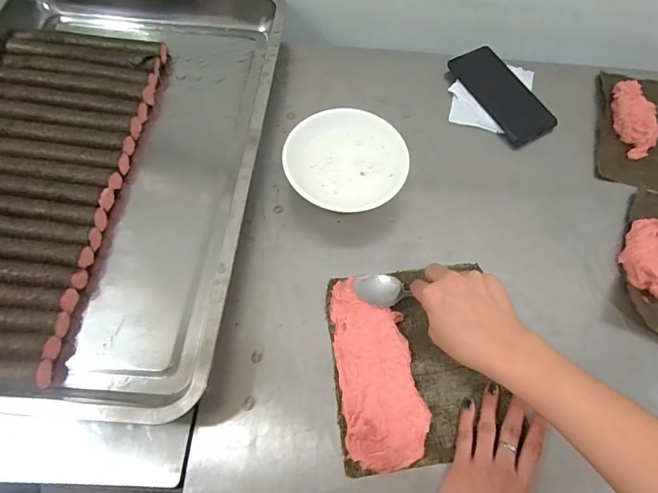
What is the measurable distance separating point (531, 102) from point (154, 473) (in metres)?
0.63

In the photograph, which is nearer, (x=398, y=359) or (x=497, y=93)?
(x=398, y=359)

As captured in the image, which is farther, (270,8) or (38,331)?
(270,8)

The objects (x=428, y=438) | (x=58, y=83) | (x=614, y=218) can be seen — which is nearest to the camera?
(x=428, y=438)

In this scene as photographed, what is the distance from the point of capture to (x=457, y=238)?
1.730ft

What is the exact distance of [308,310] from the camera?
478 millimetres

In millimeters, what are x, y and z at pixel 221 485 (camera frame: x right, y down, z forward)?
(-97, 217, 407)

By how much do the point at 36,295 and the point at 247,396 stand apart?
0.24 meters

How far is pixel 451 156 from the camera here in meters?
0.58

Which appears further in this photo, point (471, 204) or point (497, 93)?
point (497, 93)

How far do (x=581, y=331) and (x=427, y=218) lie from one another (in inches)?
8.48

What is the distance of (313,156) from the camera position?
539 mm

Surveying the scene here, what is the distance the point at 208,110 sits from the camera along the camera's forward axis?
60.1cm

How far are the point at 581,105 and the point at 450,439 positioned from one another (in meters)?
0.49

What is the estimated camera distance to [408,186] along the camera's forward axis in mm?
553

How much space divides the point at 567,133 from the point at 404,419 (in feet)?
1.46

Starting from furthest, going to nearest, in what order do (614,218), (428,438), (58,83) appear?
(58,83)
(614,218)
(428,438)

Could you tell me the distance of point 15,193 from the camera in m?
0.52

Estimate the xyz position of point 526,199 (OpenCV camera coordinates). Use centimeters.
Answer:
(25.4, -6.0, 54.7)

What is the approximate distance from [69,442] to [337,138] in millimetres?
419

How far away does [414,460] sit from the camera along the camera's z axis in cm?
40.4

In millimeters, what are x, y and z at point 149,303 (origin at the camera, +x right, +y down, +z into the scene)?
(-192, 62, 490)

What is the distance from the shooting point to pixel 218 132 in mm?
588
